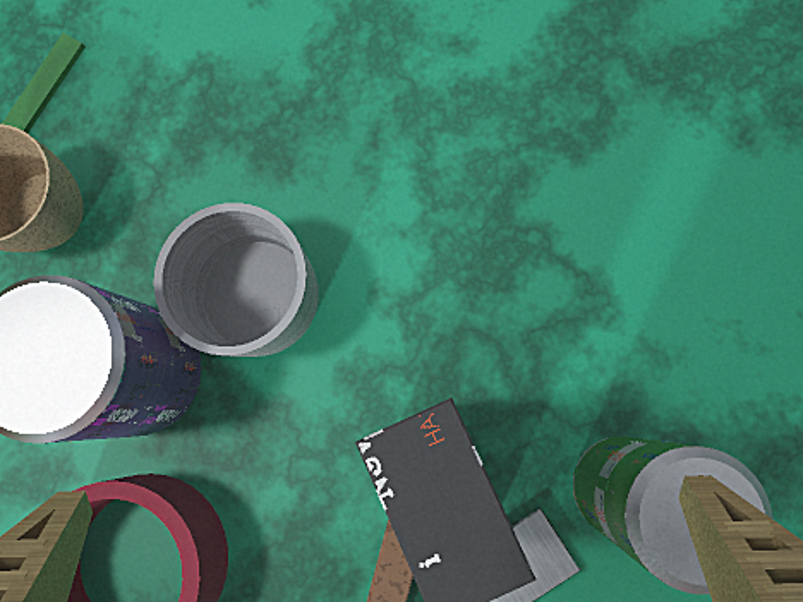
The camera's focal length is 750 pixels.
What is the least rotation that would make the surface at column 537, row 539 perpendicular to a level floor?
About 90 deg

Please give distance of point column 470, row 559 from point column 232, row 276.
About 251 millimeters

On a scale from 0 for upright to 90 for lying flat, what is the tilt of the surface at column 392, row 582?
About 90 deg

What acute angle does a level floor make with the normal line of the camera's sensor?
About 81 deg

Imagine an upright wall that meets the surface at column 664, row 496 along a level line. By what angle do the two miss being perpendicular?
About 0 deg

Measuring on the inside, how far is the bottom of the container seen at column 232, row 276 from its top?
About 55 millimeters

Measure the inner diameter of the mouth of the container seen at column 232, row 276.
About 70 millimeters

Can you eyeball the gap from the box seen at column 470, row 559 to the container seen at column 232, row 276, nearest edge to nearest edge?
About 72 millimeters

